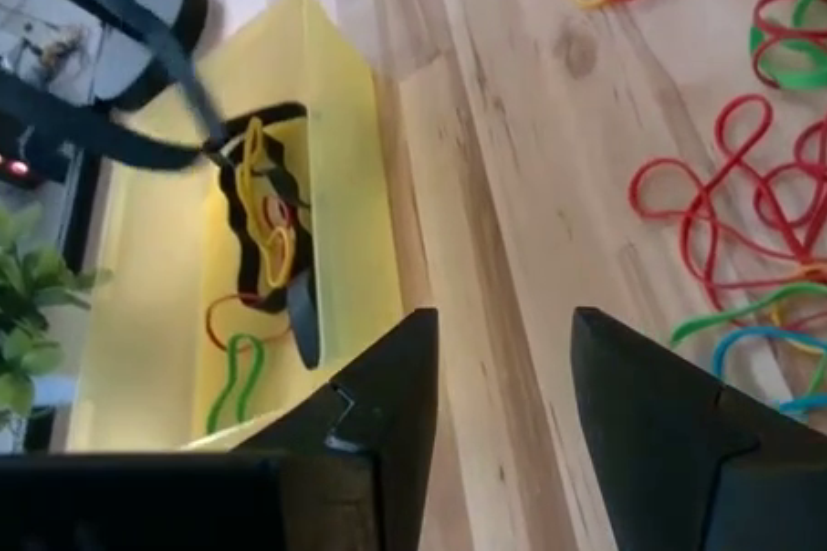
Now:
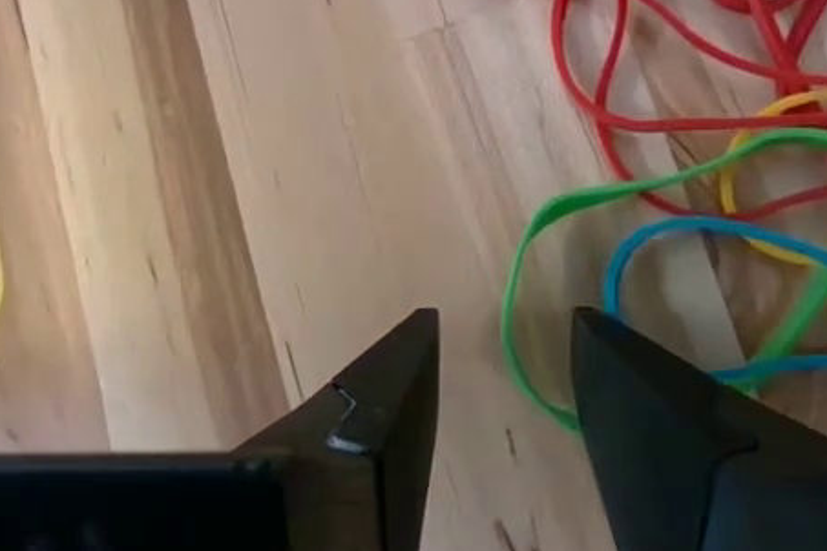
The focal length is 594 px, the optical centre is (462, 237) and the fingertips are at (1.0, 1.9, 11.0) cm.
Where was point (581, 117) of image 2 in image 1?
[698, 286]
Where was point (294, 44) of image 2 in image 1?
[555, 258]
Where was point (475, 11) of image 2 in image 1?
[643, 237]
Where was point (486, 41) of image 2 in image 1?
[649, 251]
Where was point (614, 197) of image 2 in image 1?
[718, 322]
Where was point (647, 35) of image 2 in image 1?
[731, 242]
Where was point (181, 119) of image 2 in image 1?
[499, 298]
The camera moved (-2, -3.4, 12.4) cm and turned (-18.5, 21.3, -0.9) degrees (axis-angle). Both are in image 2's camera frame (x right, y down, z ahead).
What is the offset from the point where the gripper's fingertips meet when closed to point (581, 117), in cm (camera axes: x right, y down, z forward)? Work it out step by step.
Same point in image 1: (698, 286)
Lens distortion: small
Corrected for the turn = (698, 286) rotated by (18.5, -21.3, 0.9) degrees = (468, 94)
Parallax in x = 468 − 581 = -113 px
Pixels from centre = 468 − 462 = 6 px
Depth = (focal length × move right − pixels from centre × move ahead) ÷ parallax = (594 × (-2) − 6 × 12.4) ÷ (-113) = (-1188 − 74.4) ÷ (-113) = -1262.4 ÷ (-113) = 11.2 cm
Right of the camera = (x − centre x) × depth ÷ focal length = (581 − 462) × 11.2 ÷ 594 = 2.2 cm
Down from the camera = (y − centre y) × depth ÷ focal length = (117 − 237) × 11.2 ÷ 594 = -2.3 cm
Offset = (right, down, depth) − fingertips = (2.2, -2.3, 11.2) − (1.0, 1.9, 11.0) = (1.2, -4.2, 0.2) cm
Would the fingertips close on that exact spot? no
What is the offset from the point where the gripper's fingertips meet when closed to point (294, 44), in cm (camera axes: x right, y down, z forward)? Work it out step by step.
Same point in image 1: (555, 258)
Lens distortion: small
Corrected for the turn = (555, 258) rotated by (18.5, -21.3, 0.9) degrees = (330, 58)
Parallax in x = 330 − 294 = 36 px
Pixels from centre = 330 − 462 = -132 px
Depth = (focal length × move right − pixels from centre × move ahead) ÷ parallax = (594 × (-2) − (-132) × 12.4) ÷ 36 = (-1188 − (-1636.8)) ÷ 36 = 448.8 ÷ 36 = 12.5 cm
Right of the camera = (x − centre x) × depth ÷ focal length = (294 − 462) × 12.5 ÷ 594 = -3.5 cm
Down from the camera = (y − centre y) × depth ÷ focal length = (44 − 237) × 12.5 ÷ 594 = -4.1 cm
Offset = (right, down, depth) − fingertips = (-3.5, -4.1, 12.5) − (1.0, 1.9, 11.0) = (-4.5, -6.0, 1.5) cm
Would the fingertips close on that exact spot? no
